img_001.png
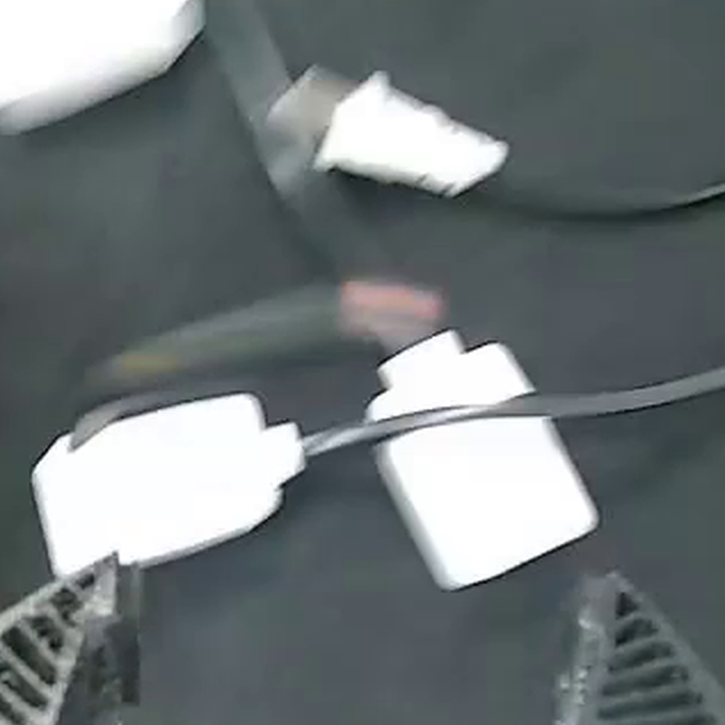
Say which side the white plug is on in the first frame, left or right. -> Left
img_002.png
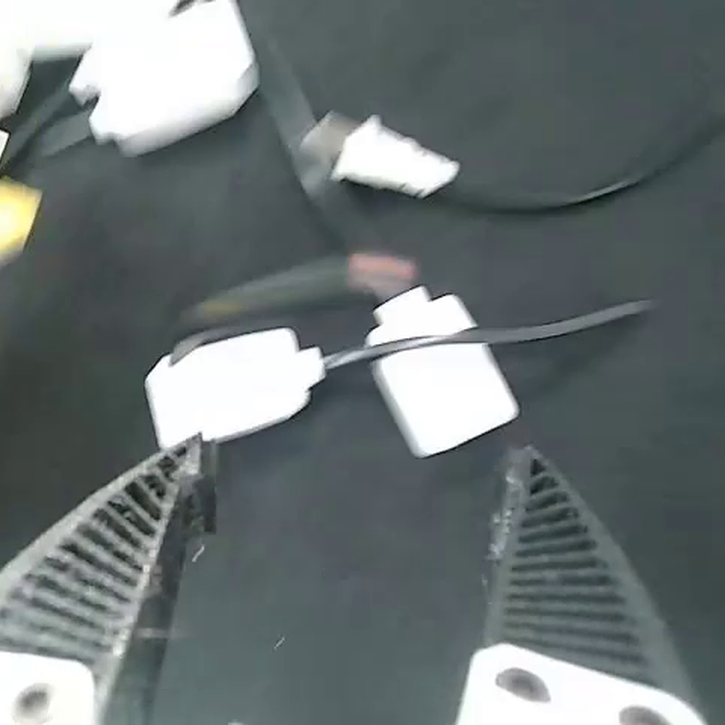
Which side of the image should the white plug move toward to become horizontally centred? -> Right
